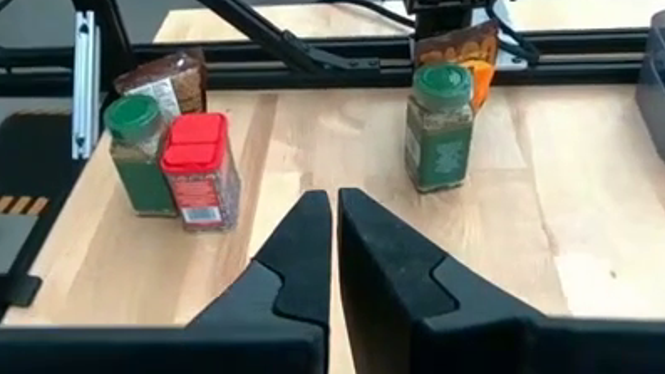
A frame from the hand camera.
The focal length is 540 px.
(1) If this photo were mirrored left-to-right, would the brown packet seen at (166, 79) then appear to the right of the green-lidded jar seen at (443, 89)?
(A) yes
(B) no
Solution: (A) yes
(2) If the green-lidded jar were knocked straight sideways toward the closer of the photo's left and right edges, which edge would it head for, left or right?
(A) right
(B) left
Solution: (A) right
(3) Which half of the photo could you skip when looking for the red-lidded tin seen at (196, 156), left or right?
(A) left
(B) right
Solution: (B) right
